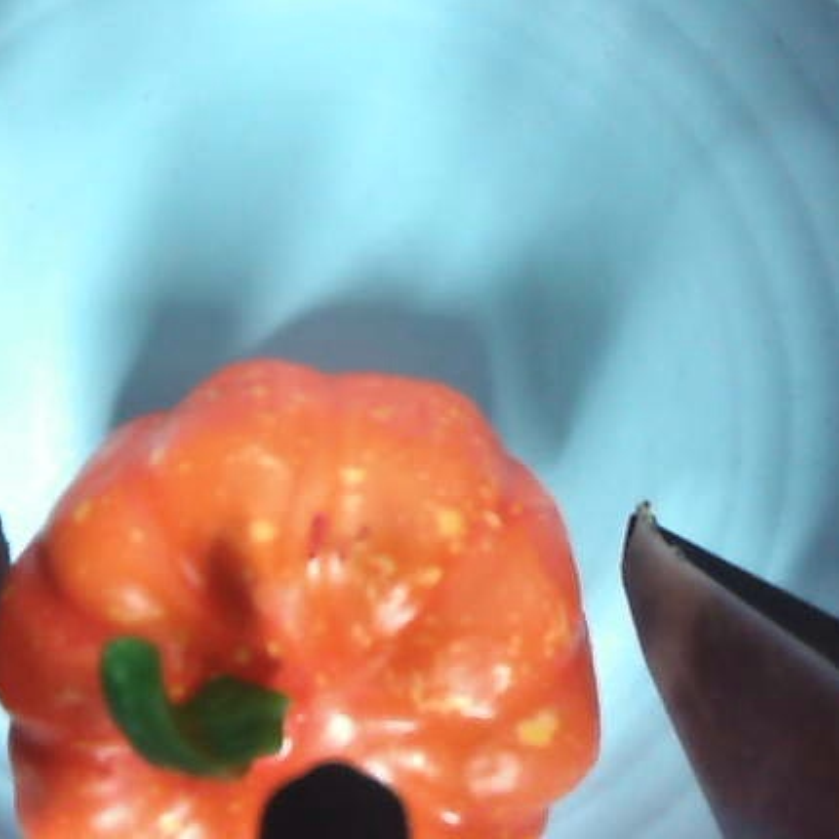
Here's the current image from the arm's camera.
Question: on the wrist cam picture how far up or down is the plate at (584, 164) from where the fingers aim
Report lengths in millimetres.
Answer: 51 mm up.

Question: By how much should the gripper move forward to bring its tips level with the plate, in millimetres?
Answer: 32 mm.

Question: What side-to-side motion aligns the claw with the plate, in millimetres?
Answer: 44 mm to the right.

